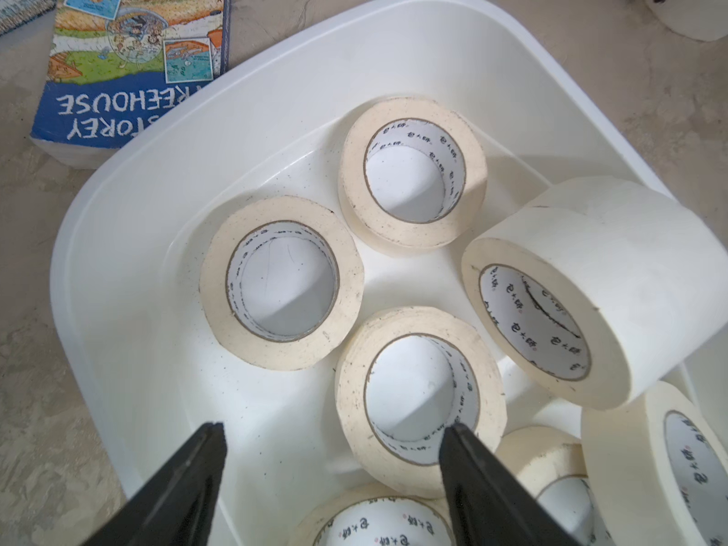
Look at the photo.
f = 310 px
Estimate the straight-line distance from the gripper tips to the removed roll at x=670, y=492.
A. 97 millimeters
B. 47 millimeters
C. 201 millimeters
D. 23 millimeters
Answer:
C
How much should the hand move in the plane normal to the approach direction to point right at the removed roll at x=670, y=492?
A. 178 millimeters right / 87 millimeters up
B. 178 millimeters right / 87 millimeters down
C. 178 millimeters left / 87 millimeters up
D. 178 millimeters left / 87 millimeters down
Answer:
B
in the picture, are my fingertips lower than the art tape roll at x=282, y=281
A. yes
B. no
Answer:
A
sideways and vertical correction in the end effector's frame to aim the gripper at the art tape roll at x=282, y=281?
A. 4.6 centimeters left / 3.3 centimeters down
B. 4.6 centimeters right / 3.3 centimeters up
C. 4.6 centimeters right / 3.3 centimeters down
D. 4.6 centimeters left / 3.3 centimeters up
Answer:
A
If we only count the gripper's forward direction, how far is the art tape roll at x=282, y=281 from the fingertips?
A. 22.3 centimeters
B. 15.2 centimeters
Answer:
B
